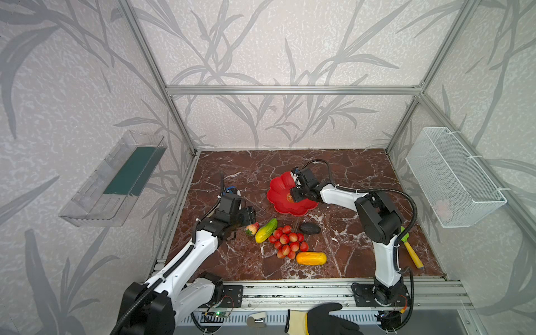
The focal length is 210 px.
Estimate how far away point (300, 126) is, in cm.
116.0
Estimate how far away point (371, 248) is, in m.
0.875
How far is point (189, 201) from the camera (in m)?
1.020
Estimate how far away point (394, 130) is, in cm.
117.1
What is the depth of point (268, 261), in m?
0.837
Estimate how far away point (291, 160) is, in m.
1.195
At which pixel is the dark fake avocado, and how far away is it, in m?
(308, 228), 0.874 m
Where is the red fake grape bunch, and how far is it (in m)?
(286, 243), 0.831 m
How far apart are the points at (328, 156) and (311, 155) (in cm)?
9.8
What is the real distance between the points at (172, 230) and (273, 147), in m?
0.696
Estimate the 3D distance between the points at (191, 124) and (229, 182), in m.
0.384
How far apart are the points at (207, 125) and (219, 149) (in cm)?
17.7
